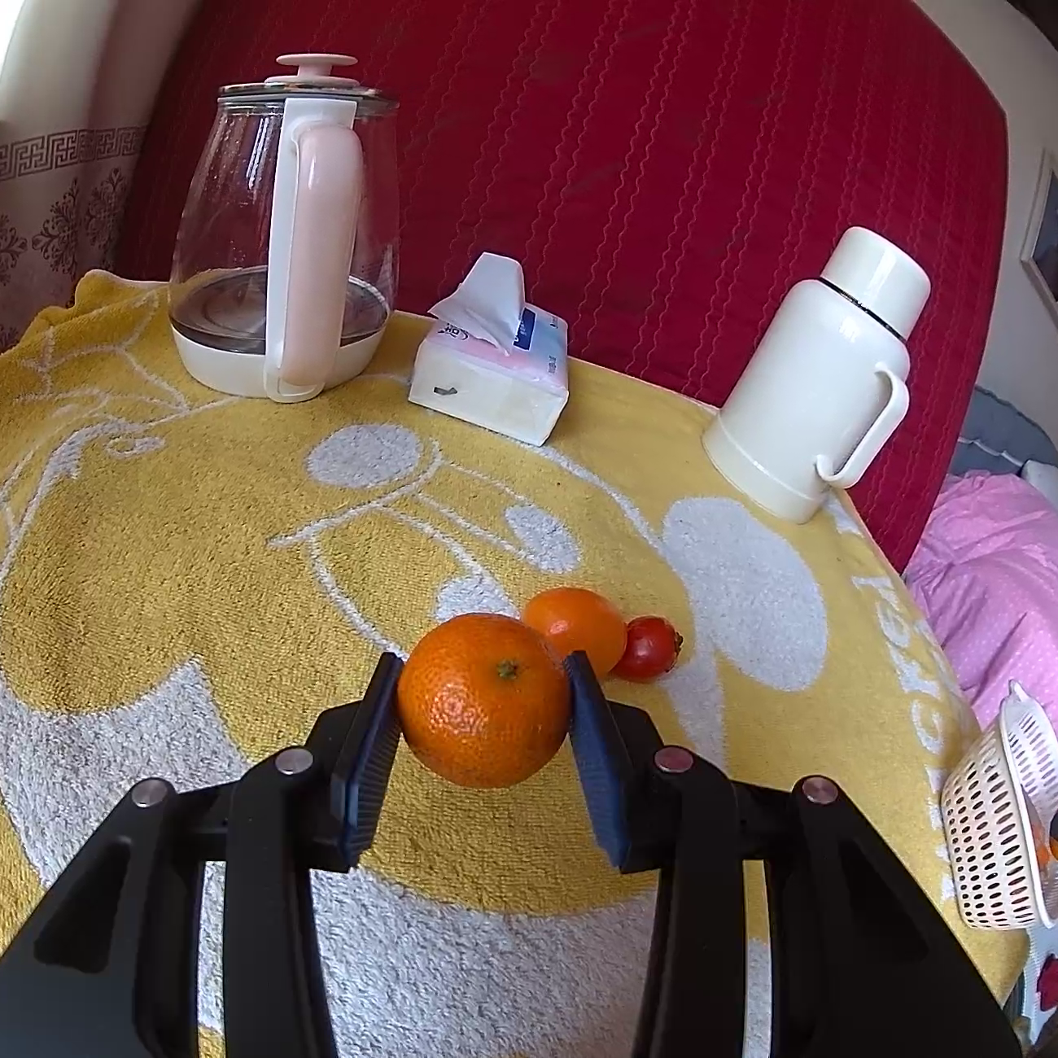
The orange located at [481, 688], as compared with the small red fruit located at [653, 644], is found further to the left in the image.
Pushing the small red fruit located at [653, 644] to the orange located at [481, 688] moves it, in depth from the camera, closer
